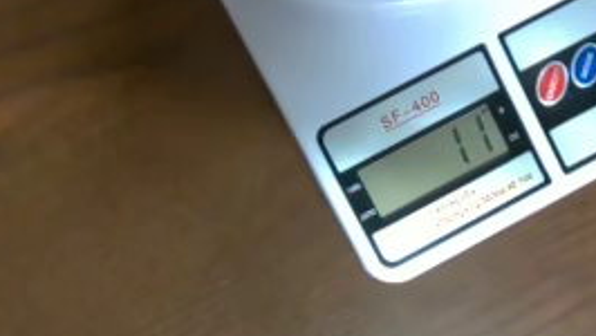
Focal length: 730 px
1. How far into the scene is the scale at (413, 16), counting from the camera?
Maybe 254 mm.
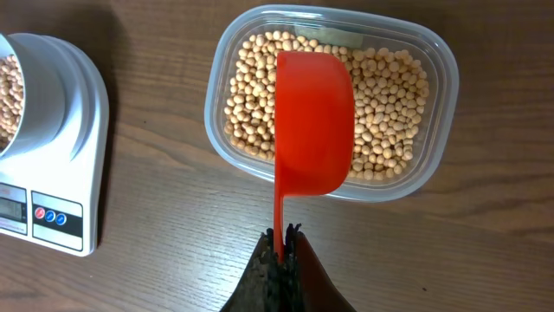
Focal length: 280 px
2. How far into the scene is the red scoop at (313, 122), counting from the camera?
Maybe 92 mm.
